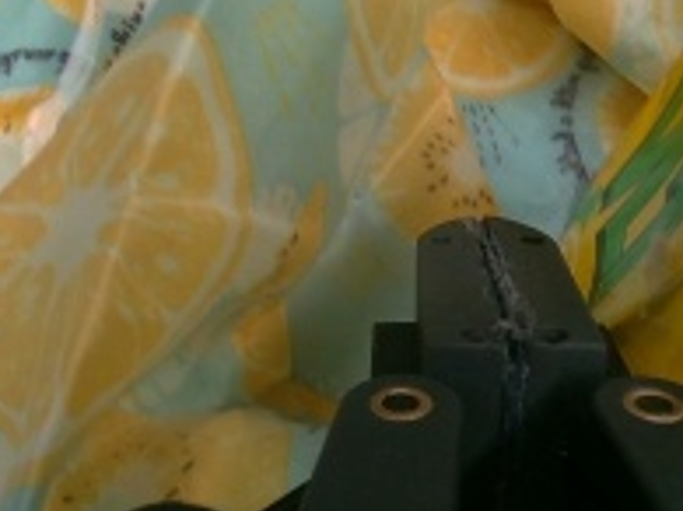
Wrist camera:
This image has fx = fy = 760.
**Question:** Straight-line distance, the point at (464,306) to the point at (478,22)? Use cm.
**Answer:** 11.5cm

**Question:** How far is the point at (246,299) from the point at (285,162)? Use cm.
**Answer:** 1.9cm

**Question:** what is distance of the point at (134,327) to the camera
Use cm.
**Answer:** 9.1cm

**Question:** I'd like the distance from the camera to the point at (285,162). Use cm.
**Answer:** 10.2cm

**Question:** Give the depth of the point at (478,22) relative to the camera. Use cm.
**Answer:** 18.2cm

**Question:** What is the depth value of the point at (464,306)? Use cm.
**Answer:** 8.8cm

